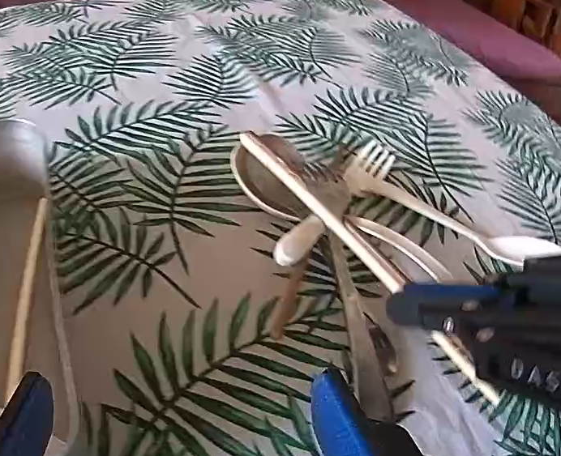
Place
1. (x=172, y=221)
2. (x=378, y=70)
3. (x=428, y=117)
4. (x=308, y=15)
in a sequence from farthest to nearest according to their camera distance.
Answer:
(x=308, y=15) > (x=378, y=70) > (x=428, y=117) > (x=172, y=221)

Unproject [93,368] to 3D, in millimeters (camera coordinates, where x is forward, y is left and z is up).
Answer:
(203, 81, -62)

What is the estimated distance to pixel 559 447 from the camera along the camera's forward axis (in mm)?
213

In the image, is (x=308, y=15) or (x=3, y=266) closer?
(x=3, y=266)

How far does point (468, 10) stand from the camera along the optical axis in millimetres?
1258

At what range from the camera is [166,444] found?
18.5cm

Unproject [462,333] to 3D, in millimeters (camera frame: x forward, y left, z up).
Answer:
(192, -76, -41)

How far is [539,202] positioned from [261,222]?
0.245 meters

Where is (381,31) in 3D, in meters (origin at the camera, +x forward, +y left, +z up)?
(0.621, -0.142, 0.260)

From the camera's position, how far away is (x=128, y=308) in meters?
0.231

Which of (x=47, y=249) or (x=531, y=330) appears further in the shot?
(x=47, y=249)

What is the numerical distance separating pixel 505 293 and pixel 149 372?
16.3 centimetres

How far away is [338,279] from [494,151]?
10.08 inches

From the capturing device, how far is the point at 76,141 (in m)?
0.328

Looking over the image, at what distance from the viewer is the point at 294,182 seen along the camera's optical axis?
27.3 cm

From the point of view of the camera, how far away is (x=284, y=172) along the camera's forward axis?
277 mm

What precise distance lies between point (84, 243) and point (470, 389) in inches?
8.63

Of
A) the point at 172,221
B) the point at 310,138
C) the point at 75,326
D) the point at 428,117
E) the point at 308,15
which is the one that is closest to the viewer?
the point at 75,326

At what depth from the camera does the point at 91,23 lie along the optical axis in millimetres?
505

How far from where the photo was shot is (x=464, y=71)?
57.2cm

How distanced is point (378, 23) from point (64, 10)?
0.417 m

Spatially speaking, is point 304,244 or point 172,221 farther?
point 172,221

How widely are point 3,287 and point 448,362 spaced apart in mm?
231
